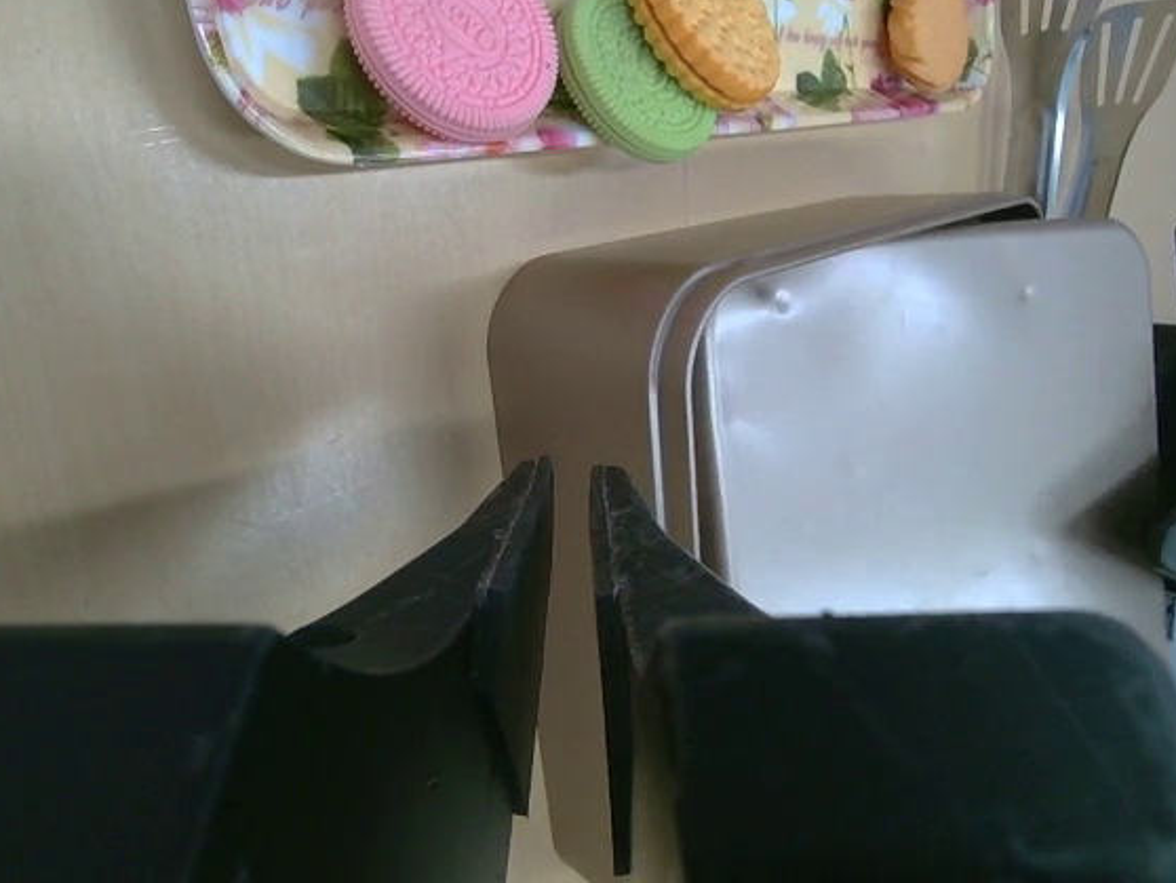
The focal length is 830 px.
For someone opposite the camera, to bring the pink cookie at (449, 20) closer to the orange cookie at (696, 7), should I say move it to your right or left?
left
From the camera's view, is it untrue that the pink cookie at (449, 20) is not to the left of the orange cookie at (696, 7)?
yes
